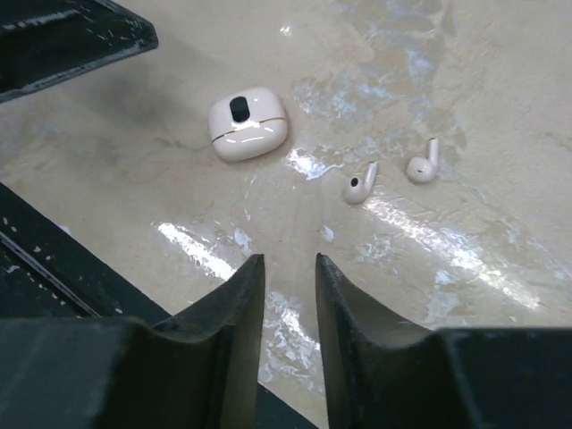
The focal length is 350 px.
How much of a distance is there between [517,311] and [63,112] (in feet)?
1.181

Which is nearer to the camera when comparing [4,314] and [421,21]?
[421,21]

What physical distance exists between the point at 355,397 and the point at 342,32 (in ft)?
0.828

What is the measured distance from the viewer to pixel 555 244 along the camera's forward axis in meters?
0.211

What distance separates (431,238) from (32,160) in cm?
31.2

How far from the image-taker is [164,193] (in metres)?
0.259

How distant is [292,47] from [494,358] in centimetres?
26.4

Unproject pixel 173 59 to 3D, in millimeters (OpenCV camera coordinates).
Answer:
(-93, -125, 272)

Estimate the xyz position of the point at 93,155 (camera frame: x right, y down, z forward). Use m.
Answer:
(-0.157, -0.050, 0.273)

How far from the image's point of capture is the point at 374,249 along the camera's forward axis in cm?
22.9

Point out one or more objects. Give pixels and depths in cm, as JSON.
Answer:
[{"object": "table", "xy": [359, 183], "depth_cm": 21.9}]

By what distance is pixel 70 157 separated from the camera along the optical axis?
0.908 ft

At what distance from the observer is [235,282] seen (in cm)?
10.7

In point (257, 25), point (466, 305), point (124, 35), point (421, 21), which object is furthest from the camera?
point (257, 25)

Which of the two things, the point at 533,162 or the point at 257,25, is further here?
the point at 257,25

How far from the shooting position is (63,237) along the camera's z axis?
27.0cm

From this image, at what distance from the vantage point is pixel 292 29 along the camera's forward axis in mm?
257

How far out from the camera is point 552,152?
0.713 ft
